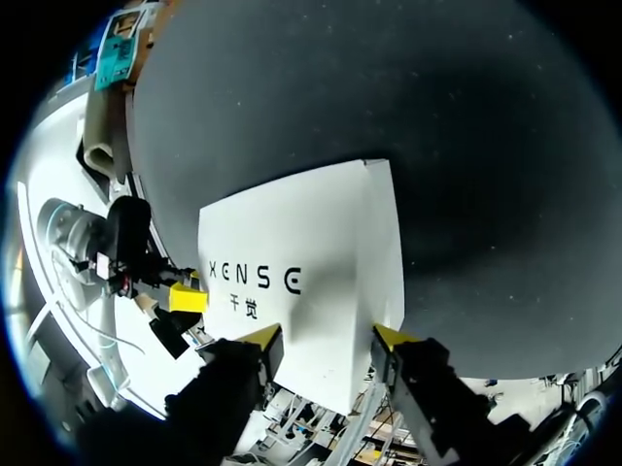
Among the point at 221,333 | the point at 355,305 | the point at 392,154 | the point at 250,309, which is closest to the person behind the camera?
the point at 355,305

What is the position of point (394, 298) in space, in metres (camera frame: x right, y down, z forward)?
(0.049, 0.036, 0.134)

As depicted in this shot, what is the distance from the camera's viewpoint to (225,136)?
17.7 cm

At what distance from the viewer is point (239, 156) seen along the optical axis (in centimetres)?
18.2

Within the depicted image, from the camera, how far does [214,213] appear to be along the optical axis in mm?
187

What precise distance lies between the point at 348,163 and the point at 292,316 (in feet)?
0.310

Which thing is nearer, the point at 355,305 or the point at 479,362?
the point at 355,305

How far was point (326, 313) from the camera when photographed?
103 millimetres

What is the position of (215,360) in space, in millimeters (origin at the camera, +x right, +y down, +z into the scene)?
(-44, 46, 65)

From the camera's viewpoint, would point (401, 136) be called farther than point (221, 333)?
No

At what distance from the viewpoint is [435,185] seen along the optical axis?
0.112 metres

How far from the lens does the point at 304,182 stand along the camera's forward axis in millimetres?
110

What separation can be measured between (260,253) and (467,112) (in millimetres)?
162

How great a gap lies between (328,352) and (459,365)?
18.5 centimetres

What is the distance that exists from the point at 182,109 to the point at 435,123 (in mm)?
320

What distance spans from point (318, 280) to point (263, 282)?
49mm

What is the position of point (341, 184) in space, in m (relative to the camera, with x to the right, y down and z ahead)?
(0.009, -0.032, 0.100)

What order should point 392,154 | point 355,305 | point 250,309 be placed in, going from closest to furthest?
point 355,305
point 392,154
point 250,309

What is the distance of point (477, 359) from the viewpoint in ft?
0.498

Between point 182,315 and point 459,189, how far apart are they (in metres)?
2.662

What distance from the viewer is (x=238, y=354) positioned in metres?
0.070

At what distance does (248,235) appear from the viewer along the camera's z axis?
0.461 ft

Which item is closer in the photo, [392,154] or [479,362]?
[392,154]
